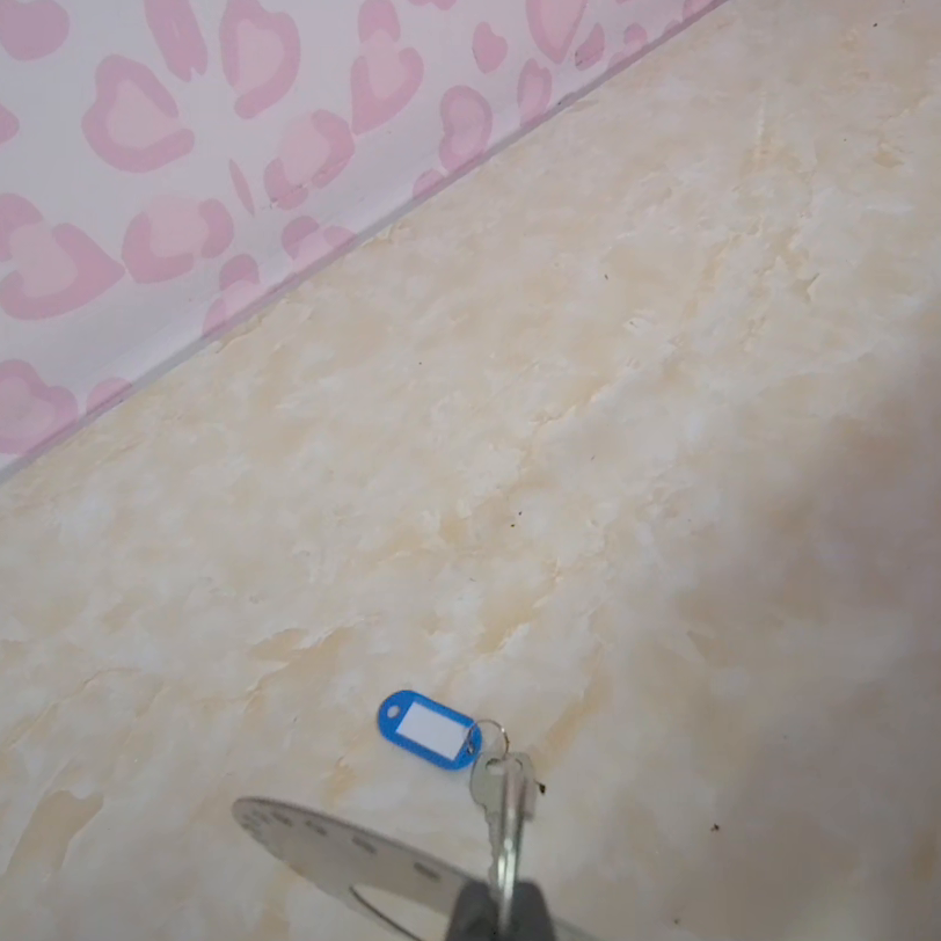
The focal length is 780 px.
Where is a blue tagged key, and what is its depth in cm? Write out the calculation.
Location: (420, 721)
Endpoints: (382, 706), (477, 753)
Apparent size = √((477 - 382)² + (753 - 706)²) = 106 px
True size ≈ 4.7 cm
Depth = focal length × true size / apparent size = 780 × 4.7 / 106 = 34.6 cm
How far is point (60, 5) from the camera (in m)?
0.415
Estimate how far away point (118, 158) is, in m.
0.468
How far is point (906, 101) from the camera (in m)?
0.566
